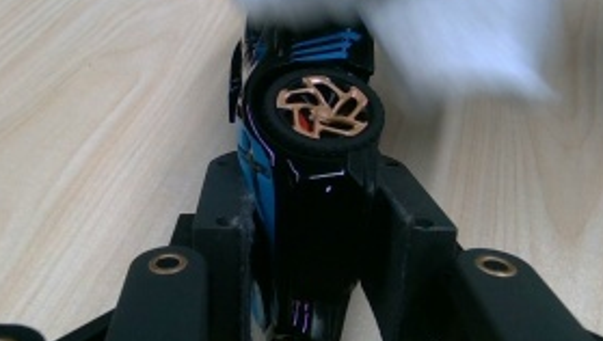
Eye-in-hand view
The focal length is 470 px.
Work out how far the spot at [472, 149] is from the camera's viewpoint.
Around 167 mm.

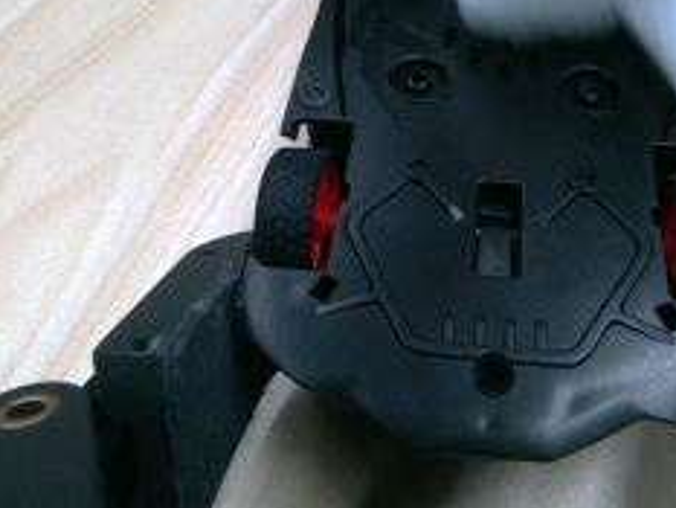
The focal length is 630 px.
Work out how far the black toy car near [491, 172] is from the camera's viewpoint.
Around 76 mm.

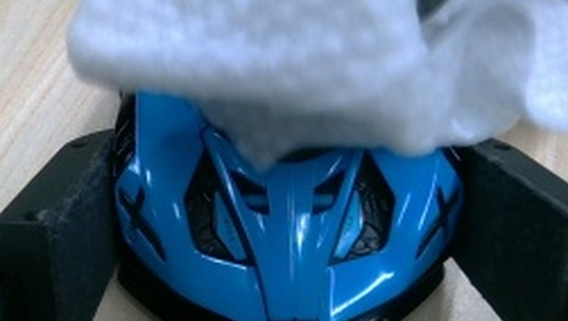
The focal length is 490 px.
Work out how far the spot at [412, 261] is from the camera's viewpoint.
Around 80 mm.

